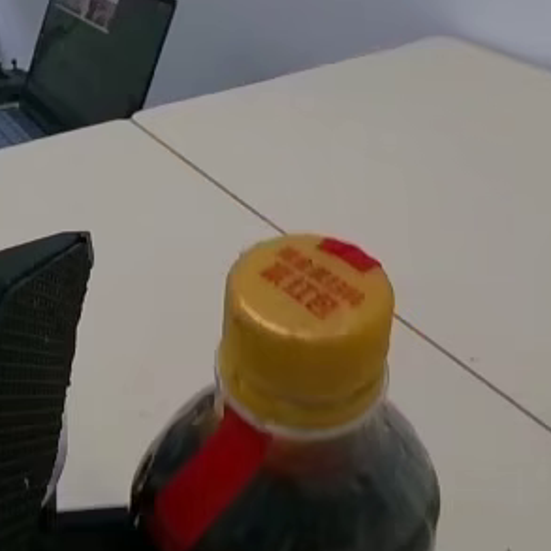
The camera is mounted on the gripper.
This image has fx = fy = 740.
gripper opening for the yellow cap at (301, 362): 2.2 cm.
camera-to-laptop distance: 82.8 cm.
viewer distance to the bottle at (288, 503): 11.3 cm.
